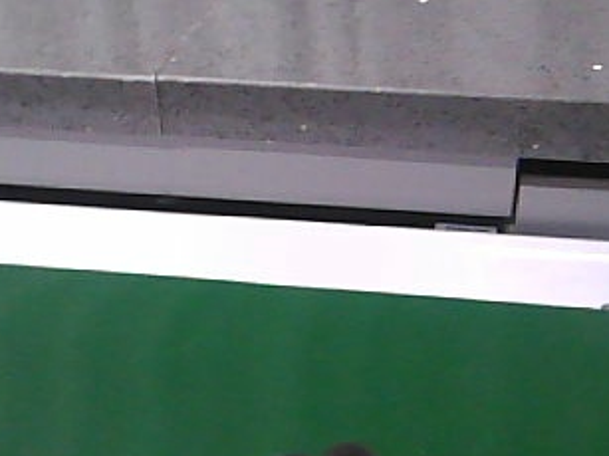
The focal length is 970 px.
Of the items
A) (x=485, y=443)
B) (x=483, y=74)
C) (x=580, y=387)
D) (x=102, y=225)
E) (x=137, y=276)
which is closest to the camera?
(x=485, y=443)

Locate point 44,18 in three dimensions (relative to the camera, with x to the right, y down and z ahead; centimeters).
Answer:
(-18.0, -14.5, 68.6)

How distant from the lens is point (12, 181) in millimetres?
659

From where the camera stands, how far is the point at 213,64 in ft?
2.00

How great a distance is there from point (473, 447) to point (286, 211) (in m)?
0.31

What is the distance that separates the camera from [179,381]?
0.39 metres

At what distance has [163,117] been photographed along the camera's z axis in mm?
604

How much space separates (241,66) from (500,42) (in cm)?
17.1

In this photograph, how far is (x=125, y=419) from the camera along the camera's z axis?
37.1 cm

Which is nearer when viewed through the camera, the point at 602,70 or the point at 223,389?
the point at 223,389

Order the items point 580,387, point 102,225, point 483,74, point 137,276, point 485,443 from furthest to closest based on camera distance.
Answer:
point 102,225
point 483,74
point 137,276
point 580,387
point 485,443

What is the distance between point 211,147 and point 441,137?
0.15 meters

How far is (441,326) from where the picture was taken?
0.42 metres

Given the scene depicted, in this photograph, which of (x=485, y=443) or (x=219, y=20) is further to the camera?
(x=219, y=20)

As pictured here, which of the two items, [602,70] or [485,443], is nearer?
[485,443]

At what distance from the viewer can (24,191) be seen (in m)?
0.66

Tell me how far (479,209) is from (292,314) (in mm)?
234

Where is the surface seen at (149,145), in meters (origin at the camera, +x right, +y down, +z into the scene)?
(-0.099, -0.052, 0.627)

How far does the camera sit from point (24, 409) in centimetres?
37.7

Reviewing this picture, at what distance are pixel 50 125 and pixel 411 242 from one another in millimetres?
238

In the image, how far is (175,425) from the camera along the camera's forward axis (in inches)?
14.46

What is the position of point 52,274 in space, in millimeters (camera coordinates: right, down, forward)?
(-117, 22, 453)

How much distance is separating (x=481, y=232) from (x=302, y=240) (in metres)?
0.12
